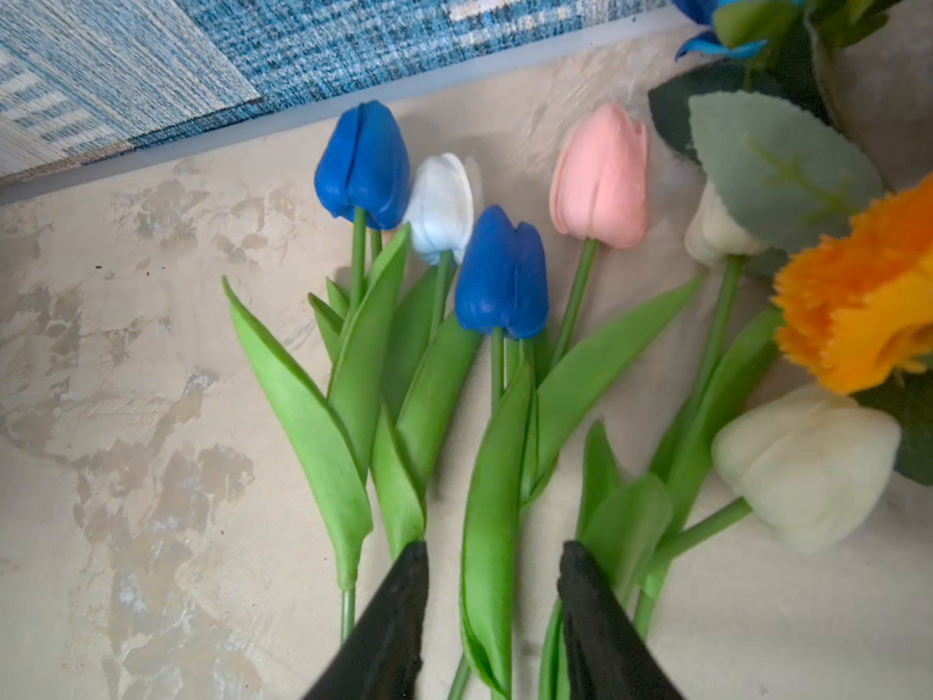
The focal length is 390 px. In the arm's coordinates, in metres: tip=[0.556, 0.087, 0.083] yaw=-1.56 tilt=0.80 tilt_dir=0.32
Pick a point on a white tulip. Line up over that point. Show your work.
White tulip: at (805, 455)
Where the gripper would land: (536, 533)
Offset right in the picture ≈ 0.078 m
Offset up in the picture ≈ 0.023 m
Picture right, in the arm's axes = (cos(yaw), sin(yaw)) = (cos(-1.56), sin(-1.56)) = (0.011, -1.000)
Picture up, in the arm's axes = (-sin(yaw), cos(yaw)) = (1.000, 0.011)
Move = offset right × picture right + offset up × picture up = 0.078 × (0.011, -1.000) + 0.023 × (1.000, 0.011) = (0.024, -0.078) m
Goal = tip + move = (0.556, 0.087) + (0.024, -0.078) = (0.580, 0.009) m
Distance to move = √(0.024² + (-0.078)²) = 0.082 m
Already lined up (within 0.02 m)? 0.082 ≥ 0.02, so no
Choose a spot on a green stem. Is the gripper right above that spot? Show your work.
Green stem: at (361, 214)
Where the gripper would land: (536, 533)
Offset right in the picture ≈ -0.051 m
Offset up in the picture ≈ 0.107 m
Picture right, in the arm's axes = (cos(yaw), sin(yaw)) = (cos(-1.56), sin(-1.56)) = (0.011, -1.000)
Picture up, in the arm's axes = (-sin(yaw), cos(yaw)) = (1.000, 0.011)
Move = offset right × picture right + offset up × picture up = -0.051 × (0.011, -1.000) + 0.107 × (1.000, 0.011) = (0.106, 0.052) m
Goal = tip + move = (0.556, 0.087) + (0.106, 0.052) = (0.662, 0.139) m
Distance to move = √(0.106² + 0.052²) = 0.118 m
Lined up (within 0.02 m)? 0.118 ≥ 0.02, so no
